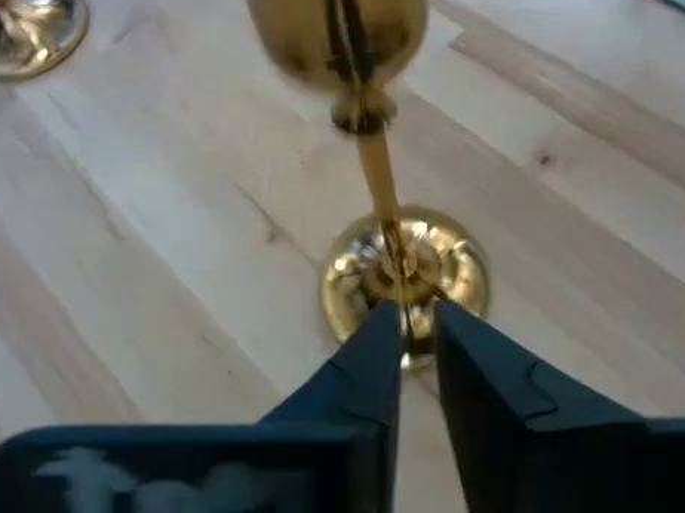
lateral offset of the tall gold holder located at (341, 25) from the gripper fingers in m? Left 0.016 m.
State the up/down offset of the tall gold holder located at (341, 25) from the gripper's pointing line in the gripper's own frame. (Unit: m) Up 0.061 m.
